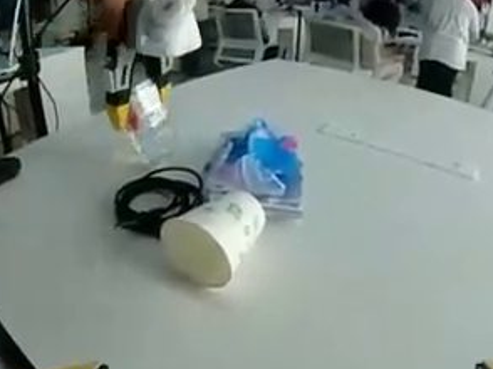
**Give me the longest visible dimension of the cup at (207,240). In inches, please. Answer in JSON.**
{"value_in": 3.8}

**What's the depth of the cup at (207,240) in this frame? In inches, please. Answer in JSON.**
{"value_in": 11.2}

